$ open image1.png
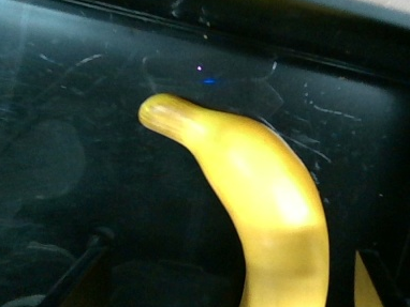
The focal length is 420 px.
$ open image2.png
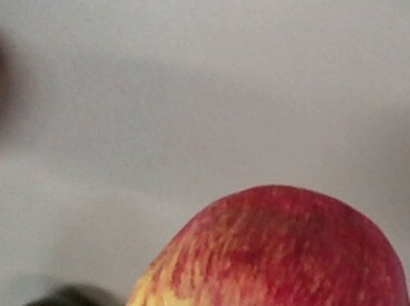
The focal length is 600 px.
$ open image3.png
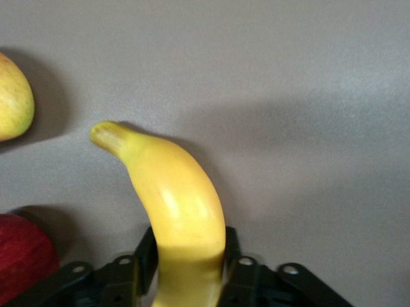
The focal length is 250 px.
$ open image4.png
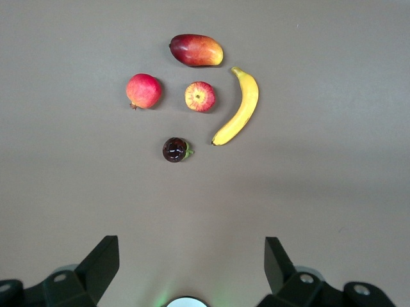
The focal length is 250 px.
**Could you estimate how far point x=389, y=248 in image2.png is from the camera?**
Roughly 0.144 metres

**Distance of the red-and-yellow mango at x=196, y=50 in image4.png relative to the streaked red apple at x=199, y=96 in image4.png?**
Roughly 0.098 metres

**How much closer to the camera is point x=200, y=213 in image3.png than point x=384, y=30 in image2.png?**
0.126 metres

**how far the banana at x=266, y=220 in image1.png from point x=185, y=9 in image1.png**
Roughly 0.088 metres

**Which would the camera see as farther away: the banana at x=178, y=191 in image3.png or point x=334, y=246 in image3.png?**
Point x=334, y=246 in image3.png

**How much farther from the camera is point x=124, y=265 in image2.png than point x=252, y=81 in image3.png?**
0.193 metres

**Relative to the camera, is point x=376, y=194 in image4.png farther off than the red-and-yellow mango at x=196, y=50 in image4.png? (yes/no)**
Yes

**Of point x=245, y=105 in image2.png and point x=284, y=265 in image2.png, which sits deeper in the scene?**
Point x=245, y=105 in image2.png

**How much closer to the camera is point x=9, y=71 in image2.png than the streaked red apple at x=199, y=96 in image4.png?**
0.234 metres

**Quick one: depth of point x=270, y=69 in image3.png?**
Roughly 0.145 metres

